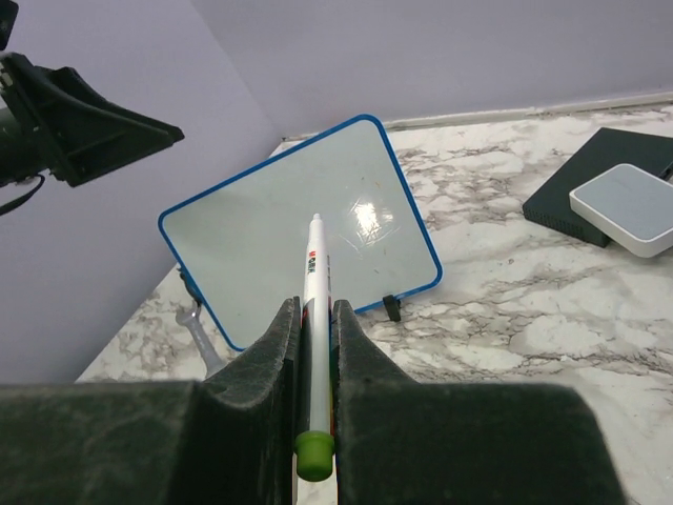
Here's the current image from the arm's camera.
Q: which of the point at (x=483, y=25) and the point at (x=307, y=24) does the camera see from farther away
A: The point at (x=307, y=24).
Q: Along the viewing direction, how far away is the point at (x=367, y=45)?
A: About 0.743 m.
Q: What depth would a depth sensor at the camera report for the point at (x=90, y=256)?
A: About 0.768 m.
Q: How far does the camera sit from the point at (x=69, y=236)?
A: About 0.739 m.
Q: How far apart, point to point, are the point at (x=367, y=45) and the point at (x=69, y=236)?
A: About 0.640 m.
Q: what depth is the point at (x=609, y=440) at
A: About 0.325 m.
